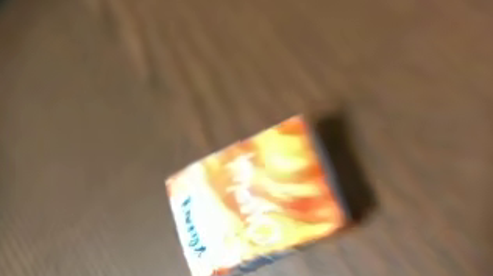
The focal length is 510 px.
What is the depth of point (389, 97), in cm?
22.5
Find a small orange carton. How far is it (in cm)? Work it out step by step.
Location: (256, 201)
Opposite edges: (180, 235), (328, 168)
Apparent span = √((328 − 180)² + (235 − 168)²) = 162 px
Actual span ≈ 7.1 cm
Distance from the camera = focal length × actual span ÷ apparent span = 510 × 7.1 ÷ 162 = 22.4 cm
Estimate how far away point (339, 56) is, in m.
0.24
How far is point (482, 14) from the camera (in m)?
0.21
